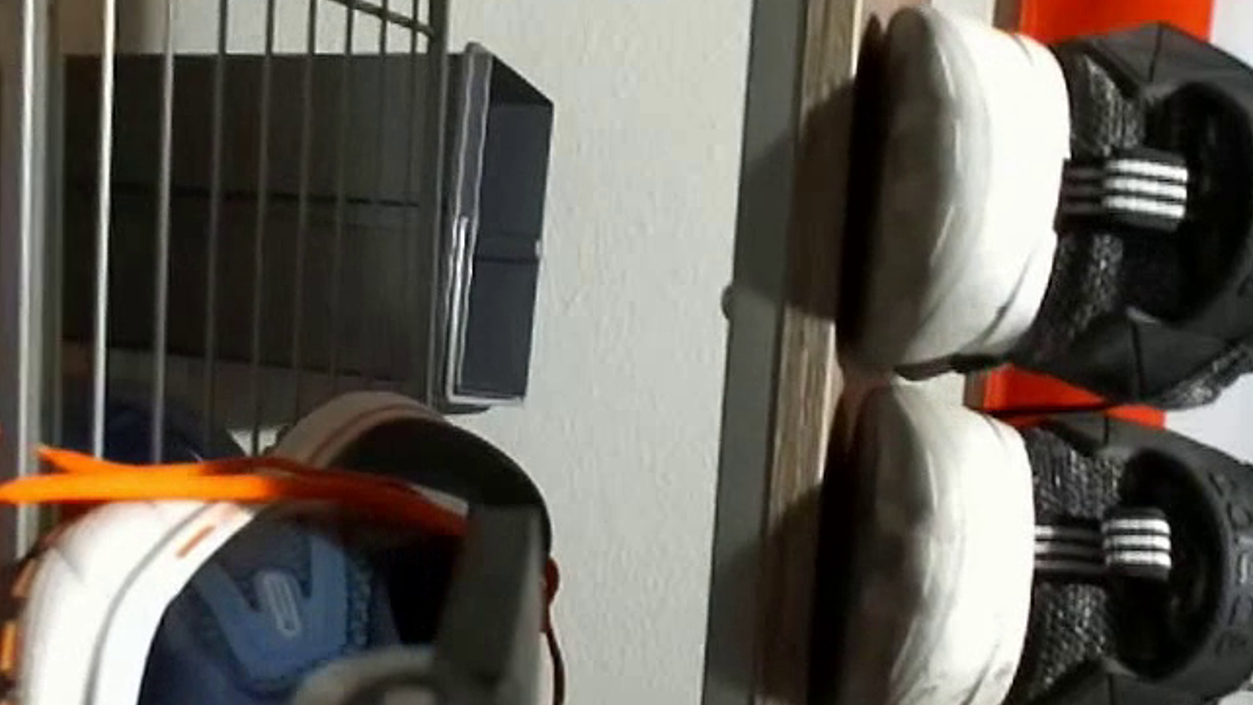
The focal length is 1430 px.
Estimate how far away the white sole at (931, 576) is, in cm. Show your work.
Physical size ~ 4.0 cm
Endpoints: (847, 571), (1030, 583)
Apparent size = sqrt((1030 - 847)**2 + (583 - 571)**2) = 183 px
Distance from the camera = focal length * physical size / apparent size = 1430 * 4.0 / 183 = 31.3 cm
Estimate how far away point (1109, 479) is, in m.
0.33
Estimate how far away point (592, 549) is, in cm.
104.6
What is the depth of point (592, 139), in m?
1.01
